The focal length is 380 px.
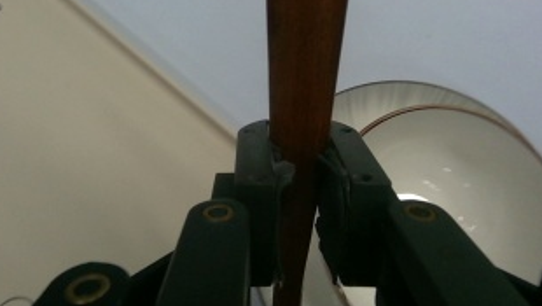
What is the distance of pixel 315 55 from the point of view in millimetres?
80

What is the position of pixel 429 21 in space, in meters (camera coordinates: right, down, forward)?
(0.116, -0.096, 0.275)

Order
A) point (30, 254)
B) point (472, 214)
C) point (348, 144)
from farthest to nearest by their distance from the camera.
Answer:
point (30, 254) > point (472, 214) > point (348, 144)

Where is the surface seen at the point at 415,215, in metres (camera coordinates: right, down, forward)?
(0.027, 0.012, 0.072)

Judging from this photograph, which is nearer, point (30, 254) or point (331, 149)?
point (331, 149)

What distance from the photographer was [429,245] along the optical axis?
6.4 centimetres

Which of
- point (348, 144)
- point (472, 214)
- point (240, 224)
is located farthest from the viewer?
point (472, 214)

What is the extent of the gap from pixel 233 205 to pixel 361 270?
1.22 inches

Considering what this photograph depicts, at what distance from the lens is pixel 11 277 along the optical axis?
9.38 inches

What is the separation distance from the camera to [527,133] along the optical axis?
26.0 centimetres

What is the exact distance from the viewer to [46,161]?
9.92 inches

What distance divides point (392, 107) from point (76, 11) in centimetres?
23.4

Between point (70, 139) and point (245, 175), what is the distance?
0.219 m

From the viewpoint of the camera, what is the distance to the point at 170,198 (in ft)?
0.815

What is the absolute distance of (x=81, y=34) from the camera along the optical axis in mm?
268

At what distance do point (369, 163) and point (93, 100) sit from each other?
0.758 ft

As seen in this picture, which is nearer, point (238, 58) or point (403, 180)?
point (403, 180)

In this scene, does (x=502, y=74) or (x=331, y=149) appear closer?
(x=331, y=149)

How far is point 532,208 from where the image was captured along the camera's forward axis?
0.195 metres

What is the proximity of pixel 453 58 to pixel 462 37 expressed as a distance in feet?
0.060

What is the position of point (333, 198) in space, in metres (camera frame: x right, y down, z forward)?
(0.014, 0.010, 0.085)

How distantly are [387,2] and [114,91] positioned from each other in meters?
0.209

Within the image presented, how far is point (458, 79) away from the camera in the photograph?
26.7 cm
